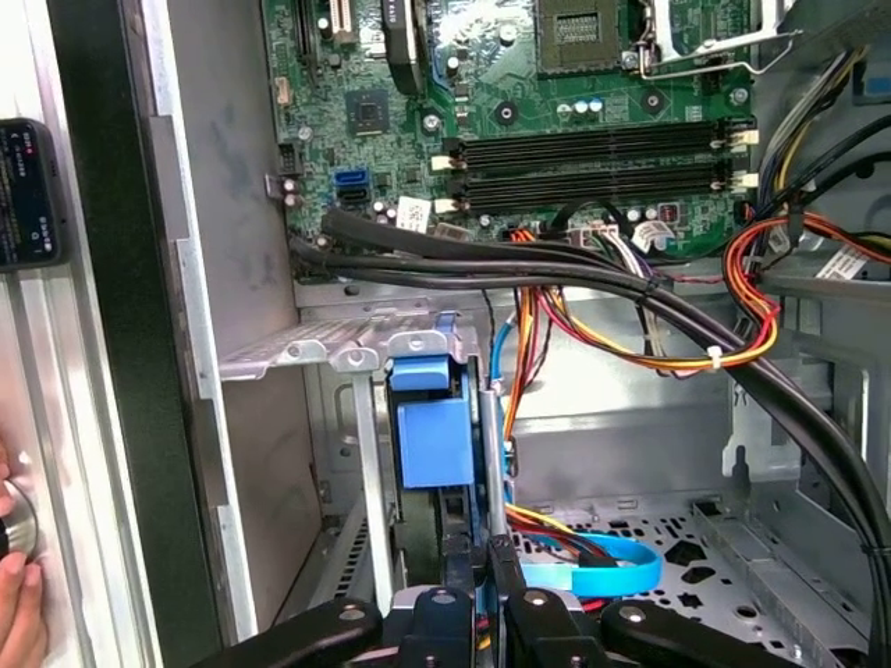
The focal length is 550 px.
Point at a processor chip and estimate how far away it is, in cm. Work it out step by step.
Location: (577, 28)
Opposite edges: (538, 37), (618, 37)
Span in pixels = 618 - 538 = 80 px
Actual span ≈ 4.0 cm
Distance from the camera = focal length × actual span / span in pixels = 550 × 4.0 / 80 = 27.5 cm
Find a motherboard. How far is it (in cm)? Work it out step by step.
Location: (455, 118)
Opposite edges: (277, 128), (751, 128)
Span in pixels = 751 - 277 = 474 px
Actual span ≈ 24.0 cm
Distance from the camera = focal length × actual span / span in pixels = 550 × 24.0 / 474 = 27.8 cm
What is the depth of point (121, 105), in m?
0.136
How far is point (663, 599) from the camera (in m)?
0.248
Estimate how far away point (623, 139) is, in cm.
28.0
